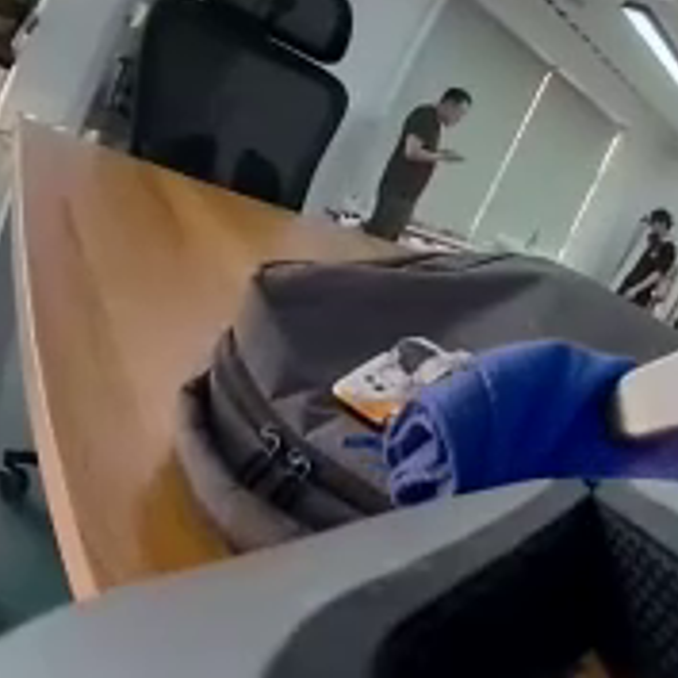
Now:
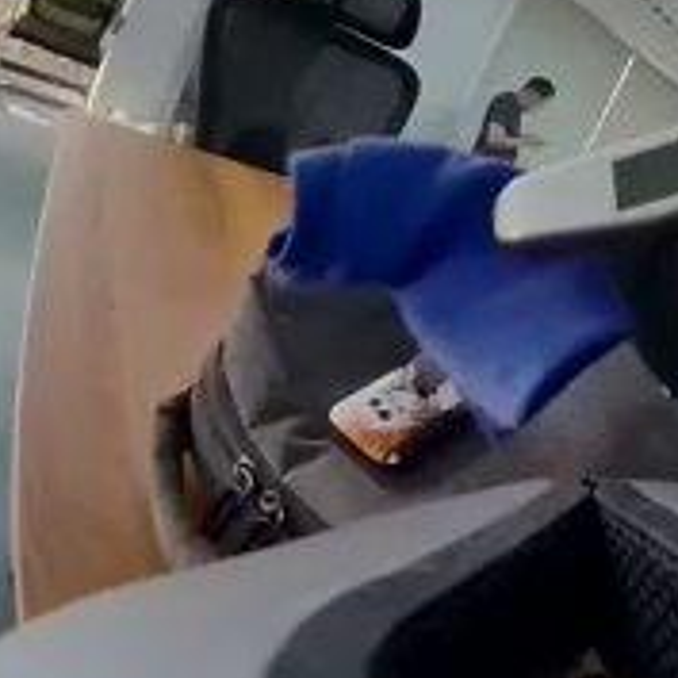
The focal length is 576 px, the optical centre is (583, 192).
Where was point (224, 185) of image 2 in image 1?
[167, 193]
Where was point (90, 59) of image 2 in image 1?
[1, 59]
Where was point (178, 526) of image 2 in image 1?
[225, 479]
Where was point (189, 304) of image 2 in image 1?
[168, 306]
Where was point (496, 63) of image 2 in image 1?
[414, 73]
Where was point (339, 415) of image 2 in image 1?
[341, 389]
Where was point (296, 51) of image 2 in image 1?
[222, 61]
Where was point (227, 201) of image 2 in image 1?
[176, 207]
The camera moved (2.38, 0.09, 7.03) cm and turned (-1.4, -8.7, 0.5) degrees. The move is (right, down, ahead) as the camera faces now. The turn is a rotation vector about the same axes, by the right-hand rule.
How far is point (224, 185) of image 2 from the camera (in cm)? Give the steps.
In image 1: (167, 193)
Lens distortion: too large to triangulate
Depth ≈ 63.6 cm
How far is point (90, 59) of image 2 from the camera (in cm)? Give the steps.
In image 1: (1, 59)
Lens distortion: too large to triangulate
Depth ≈ 263.6 cm
